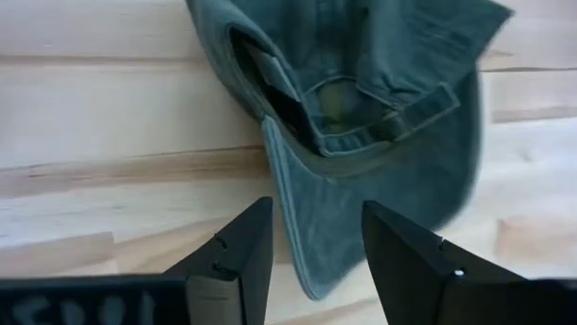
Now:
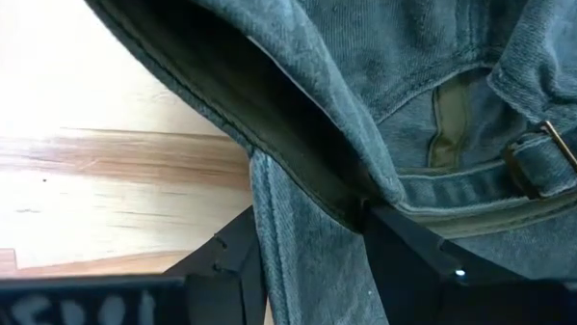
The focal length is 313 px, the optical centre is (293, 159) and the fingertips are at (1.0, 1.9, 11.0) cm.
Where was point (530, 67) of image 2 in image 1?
[377, 76]
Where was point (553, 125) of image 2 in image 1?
[397, 104]
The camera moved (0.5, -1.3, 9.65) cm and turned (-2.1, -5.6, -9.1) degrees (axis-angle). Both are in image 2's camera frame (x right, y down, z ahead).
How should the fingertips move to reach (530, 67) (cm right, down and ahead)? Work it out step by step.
Match in image 1: (377, 76)
Lens distortion: small
Without the rotation = (377, 76) rotated by (2.1, 5.6, 9.1) degrees = (425, 78)
Shift in x = 425 - 530 = -105 px
Pixels from centre = 425 - 293 = 132 px
Depth = (focal length × move right - pixels from centre × move ahead) / shift = (313 × 0.5 - 132 × 9.65) / (-105) = (156.5 - 1273.8) / (-105) = -1117.3 / (-105) = 10.6 cm
Right of the camera = (x - centre x) × depth / focal length = (530 - 293) × 10.6 / 313 = 8.0 cm
Down from the camera = (y - centre y) × depth / focal length = (67 - 159) × 10.6 / 313 = -3.1 cm
Offset = (right, down, depth) - fingertips = (8.0, -3.1, 10.6) - (1.0, 1.9, 11.0) = (7.0, -5.0, -0.4) cm
Between the fingers? no
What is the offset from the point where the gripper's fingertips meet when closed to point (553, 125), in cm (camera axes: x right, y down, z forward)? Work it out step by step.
Match in image 1: (397, 104)
Lens distortion: small
Without the rotation = (397, 104) rotated by (2.1, 5.6, 9.1) degrees = (442, 110)
Shift in x = 442 - 553 = -111 px
Pixels from centre = 442 - 293 = 149 px
Depth = (focal length × move right - pixels from centre × move ahead) / shift = (313 × 0.5 - 149 × 9.65) / (-111) = (156.5 - 1437.85) / (-111) = -1281.35 / (-111) = 11.5 cm
Right of the camera ≈ 9.7 cm
Down from the camera ≈ -1.2 cm
Offset = (right, down, depth) - fingertips = (9.7, -1.2, 11.5) - (1.0, 1.9, 11.0) = (8.7, -3.1, 0.5) cm
Between the fingers? no
